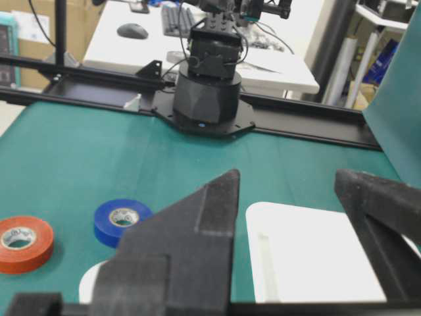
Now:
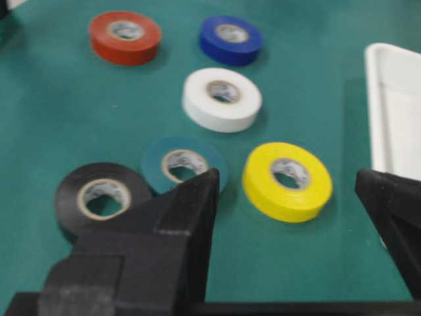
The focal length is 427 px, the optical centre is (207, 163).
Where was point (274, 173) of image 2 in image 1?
out of view
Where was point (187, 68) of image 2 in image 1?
[81, 264]
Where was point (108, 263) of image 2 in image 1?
on the gripper
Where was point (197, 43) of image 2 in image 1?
[89, 233]
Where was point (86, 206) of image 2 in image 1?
out of view
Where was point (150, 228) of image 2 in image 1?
on the gripper
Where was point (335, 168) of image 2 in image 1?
out of view
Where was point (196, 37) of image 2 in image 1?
[88, 227]
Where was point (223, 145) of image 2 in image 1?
out of view
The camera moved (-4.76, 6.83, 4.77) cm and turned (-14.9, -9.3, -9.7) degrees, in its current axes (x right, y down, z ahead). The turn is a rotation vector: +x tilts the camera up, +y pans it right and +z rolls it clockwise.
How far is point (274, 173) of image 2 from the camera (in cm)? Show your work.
Same point in image 1: out of view, so can't triangulate
Depth by eye ≈ 39.1 cm
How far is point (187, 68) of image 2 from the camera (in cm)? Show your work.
Same point in image 1: (81, 264)
Lens distortion: small
Without the rotation = (81, 264) rotated by (14.9, 9.3, 9.7) degrees = (150, 134)
Disparity in y = 134 − 68 = 66 px
Pixels from centre = 134 − 163 = -29 px
Depth = (focal length × move down − pixels from centre × move ahead) / disparity = (427 × 6.83 − (-29) × 4.77) / 66 = (2916.41 − (-138.33)) / 66 = 3054.74 / 66 = 46.3 cm
